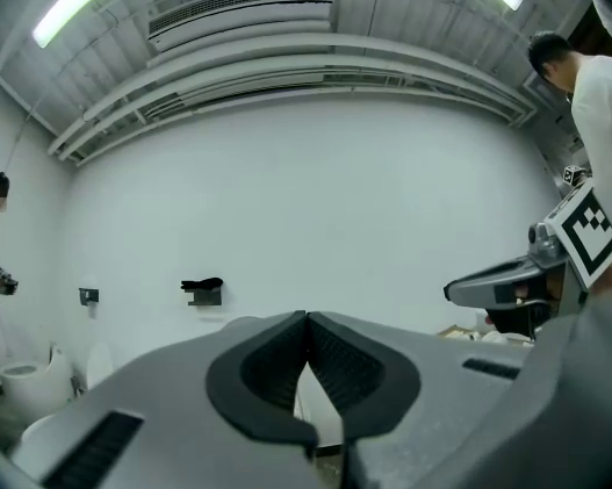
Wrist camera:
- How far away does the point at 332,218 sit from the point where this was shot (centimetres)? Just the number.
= 99.2
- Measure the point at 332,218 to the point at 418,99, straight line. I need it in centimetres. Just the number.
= 172.0
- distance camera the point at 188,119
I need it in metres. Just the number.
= 1.227
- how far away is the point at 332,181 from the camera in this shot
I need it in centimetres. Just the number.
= 104.8
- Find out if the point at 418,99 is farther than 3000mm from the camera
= No.
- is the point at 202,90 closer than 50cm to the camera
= No.
